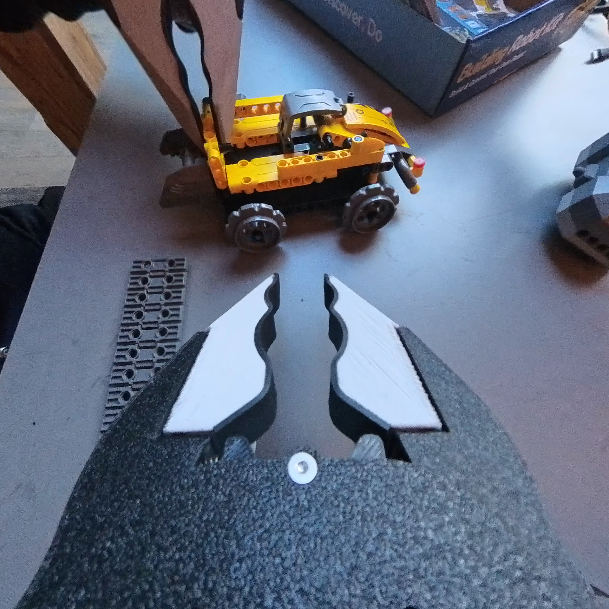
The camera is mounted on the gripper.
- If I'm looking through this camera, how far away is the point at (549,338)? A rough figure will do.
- 7 in
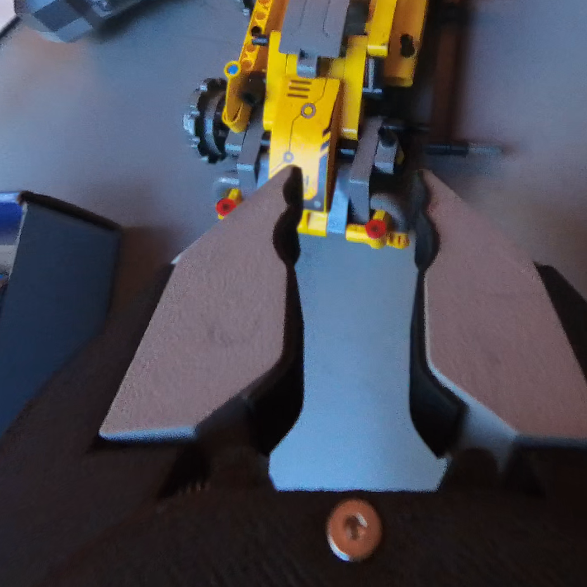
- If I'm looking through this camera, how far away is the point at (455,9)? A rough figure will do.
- 7 in
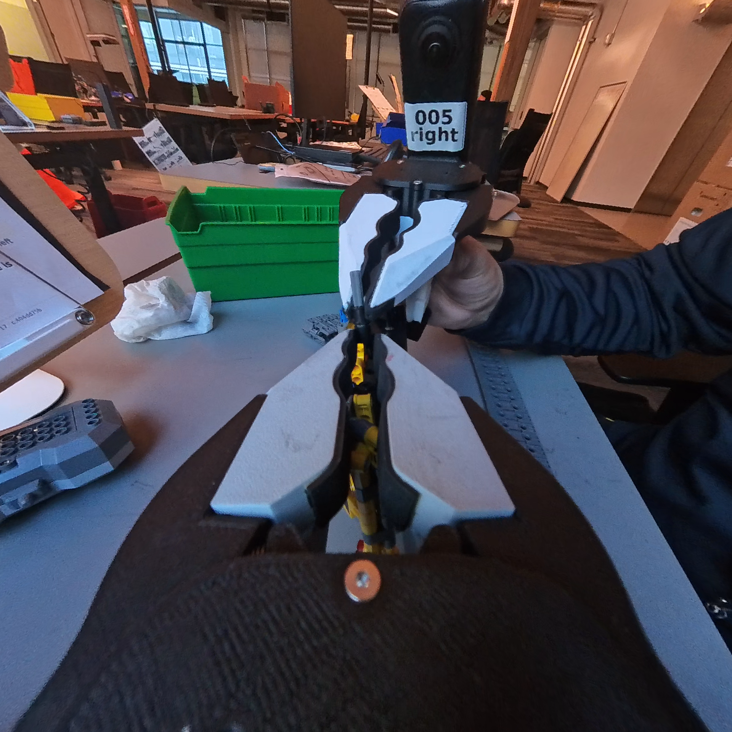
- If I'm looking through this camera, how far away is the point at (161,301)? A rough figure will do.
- 13 in
